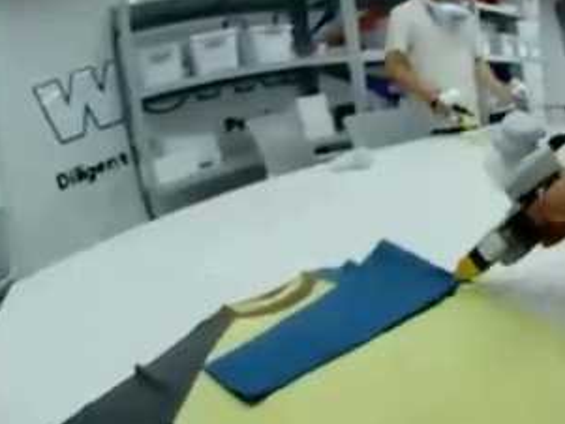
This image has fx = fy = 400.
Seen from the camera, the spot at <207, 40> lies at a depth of 2.14 meters.
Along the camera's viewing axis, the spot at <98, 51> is 2.39 meters out.
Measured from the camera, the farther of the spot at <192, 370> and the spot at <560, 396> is the spot at <192, 370>.
